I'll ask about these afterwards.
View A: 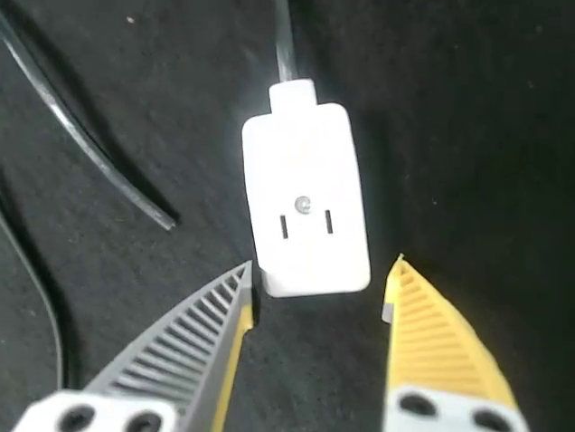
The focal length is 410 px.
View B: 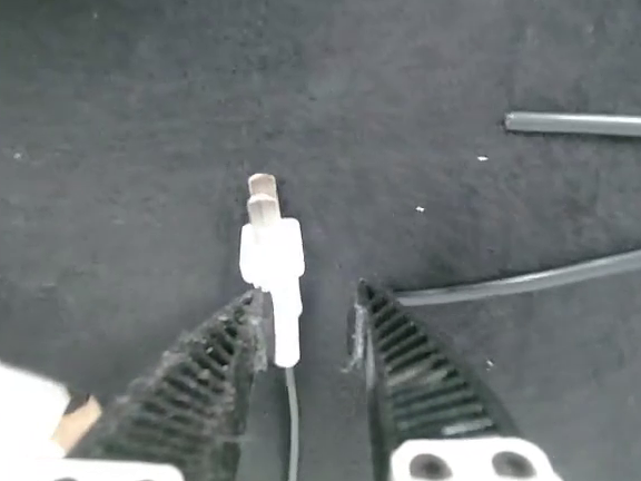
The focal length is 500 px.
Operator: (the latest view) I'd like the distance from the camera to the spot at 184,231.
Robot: 12.8 cm.
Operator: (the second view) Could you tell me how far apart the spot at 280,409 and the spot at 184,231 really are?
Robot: 6.4 cm.
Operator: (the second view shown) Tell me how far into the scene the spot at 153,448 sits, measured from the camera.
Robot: 8.1 cm.
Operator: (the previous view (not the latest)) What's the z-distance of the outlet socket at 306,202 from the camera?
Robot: 10.6 cm.
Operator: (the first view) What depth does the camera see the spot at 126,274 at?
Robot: 14.9 cm.
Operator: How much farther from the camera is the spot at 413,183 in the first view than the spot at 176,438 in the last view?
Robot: 4.0 cm.
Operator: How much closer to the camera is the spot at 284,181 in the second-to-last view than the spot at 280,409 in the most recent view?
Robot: 4.8 cm.
